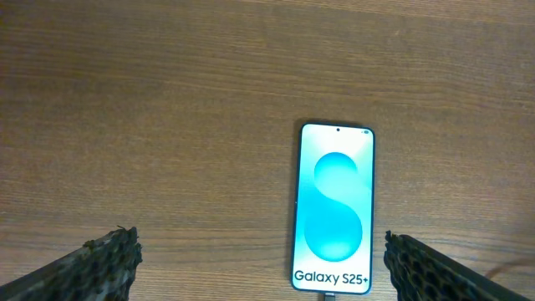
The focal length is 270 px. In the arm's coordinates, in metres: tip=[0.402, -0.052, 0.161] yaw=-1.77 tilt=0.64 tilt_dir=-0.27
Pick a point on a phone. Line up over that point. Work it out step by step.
Phone: at (333, 227)
Where the gripper would land: (258, 217)
Offset right in the image: about 0.071 m
Offset up in the image: about -0.008 m
Image right, in the arm's axes = (cos(yaw), sin(yaw)) = (cos(-1.77), sin(-1.77)) = (-0.198, -0.980)
Image up, in the arm's axes = (-sin(yaw), cos(yaw)) = (0.980, -0.198)
Move = offset right * image right + offset up * image up = 0.071 * (-0.198, -0.980) + (-0.008) * (0.980, -0.198) = (-0.022, -0.068) m
New position = tip + move = (0.402, -0.052) + (-0.022, -0.068) = (0.380, -0.120) m
Length of the move = sqrt((-0.022)^2 + (-0.068)^2) = 0.071 m
Already lined up (within 0.02 m)? 0.071 >= 0.02, so no
